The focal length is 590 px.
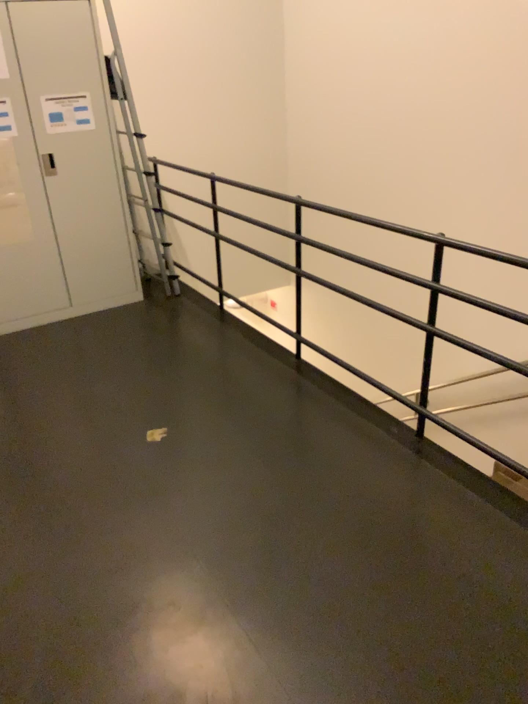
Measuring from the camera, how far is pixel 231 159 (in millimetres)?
4766

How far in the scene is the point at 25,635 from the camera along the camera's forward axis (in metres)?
1.73

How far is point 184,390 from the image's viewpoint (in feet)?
9.90

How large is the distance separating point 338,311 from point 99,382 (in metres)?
2.18

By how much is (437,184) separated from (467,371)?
48.1 inches

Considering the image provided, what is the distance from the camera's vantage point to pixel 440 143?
356 centimetres

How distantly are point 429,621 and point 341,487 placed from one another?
644 millimetres

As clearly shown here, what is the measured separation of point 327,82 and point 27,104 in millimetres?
2099

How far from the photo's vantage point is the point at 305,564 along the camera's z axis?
6.31ft

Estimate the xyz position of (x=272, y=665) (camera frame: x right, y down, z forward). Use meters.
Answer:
(0.03, 0.88, 1.62)

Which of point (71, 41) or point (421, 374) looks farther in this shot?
point (71, 41)

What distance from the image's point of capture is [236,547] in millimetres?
2006

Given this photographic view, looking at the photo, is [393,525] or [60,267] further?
[60,267]

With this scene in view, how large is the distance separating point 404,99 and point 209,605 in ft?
10.5

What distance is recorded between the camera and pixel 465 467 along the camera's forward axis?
233cm

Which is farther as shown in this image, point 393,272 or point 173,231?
point 173,231

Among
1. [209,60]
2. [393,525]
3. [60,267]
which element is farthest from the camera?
[209,60]

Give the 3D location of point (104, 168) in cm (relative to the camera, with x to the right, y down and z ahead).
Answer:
(-101, -113, 376)

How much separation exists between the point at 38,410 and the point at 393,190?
266 centimetres

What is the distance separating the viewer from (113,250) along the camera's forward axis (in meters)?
3.99

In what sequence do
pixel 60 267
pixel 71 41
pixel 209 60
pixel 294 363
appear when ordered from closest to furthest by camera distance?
pixel 294 363, pixel 71 41, pixel 60 267, pixel 209 60

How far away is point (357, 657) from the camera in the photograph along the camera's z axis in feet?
5.32

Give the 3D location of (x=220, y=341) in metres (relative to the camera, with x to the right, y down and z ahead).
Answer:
(-0.26, -0.02, 3.55)
